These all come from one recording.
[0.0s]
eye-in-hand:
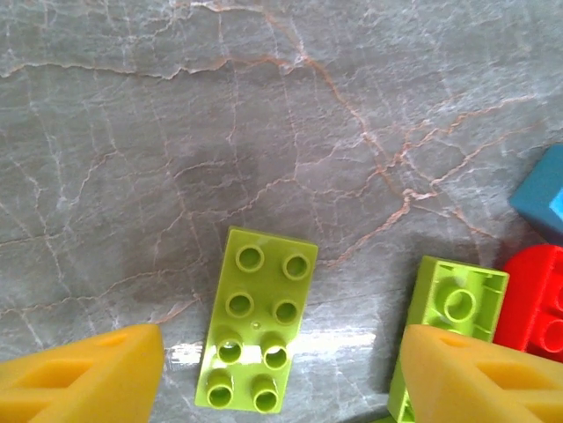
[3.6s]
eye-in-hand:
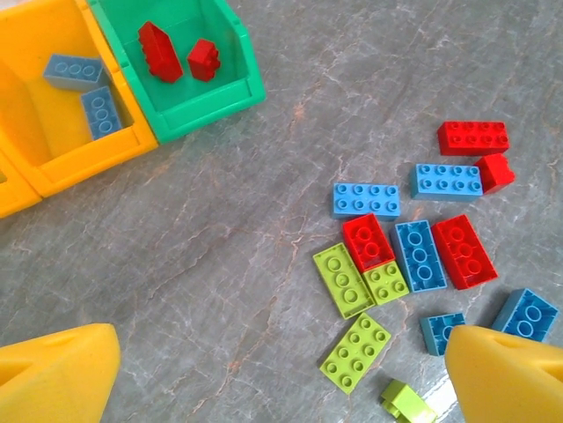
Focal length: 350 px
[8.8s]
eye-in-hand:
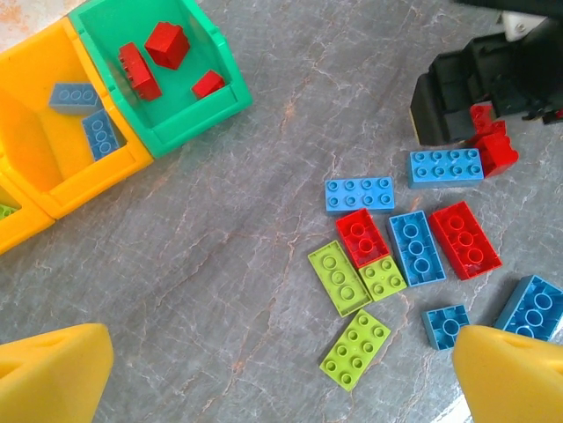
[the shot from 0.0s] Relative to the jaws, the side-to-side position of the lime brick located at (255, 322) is 0.9 cm to the left.
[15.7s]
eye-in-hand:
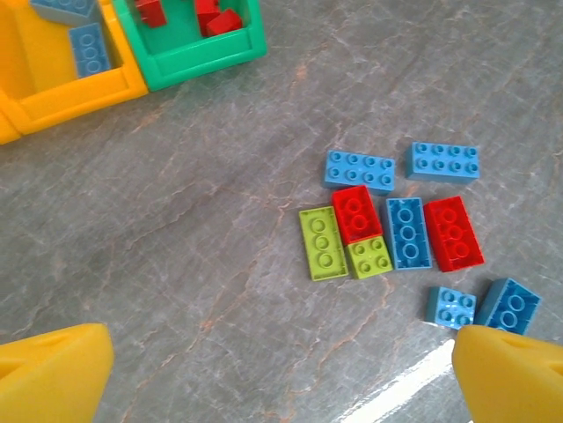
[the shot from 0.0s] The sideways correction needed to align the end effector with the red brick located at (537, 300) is 9.2 cm to the right.
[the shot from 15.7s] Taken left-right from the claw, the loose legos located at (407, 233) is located 11.3 cm to the right.
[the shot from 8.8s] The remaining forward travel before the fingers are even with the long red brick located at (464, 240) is 20.0 cm.
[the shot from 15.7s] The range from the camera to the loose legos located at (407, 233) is 31.1 cm.
